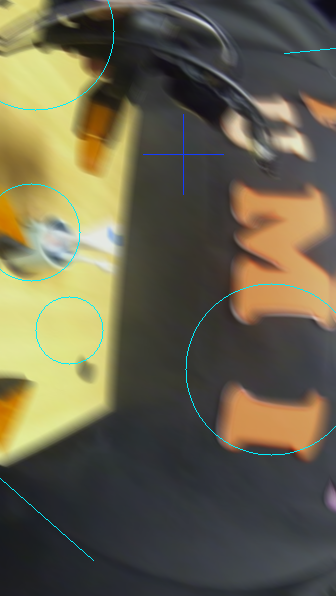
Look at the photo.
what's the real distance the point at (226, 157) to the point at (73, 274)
581 mm

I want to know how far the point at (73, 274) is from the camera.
522 mm

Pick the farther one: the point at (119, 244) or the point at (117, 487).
the point at (119, 244)

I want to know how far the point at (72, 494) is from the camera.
527 mm

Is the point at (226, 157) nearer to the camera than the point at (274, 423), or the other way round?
the point at (274, 423)

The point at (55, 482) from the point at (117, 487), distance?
220 mm

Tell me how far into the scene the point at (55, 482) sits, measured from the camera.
555 mm

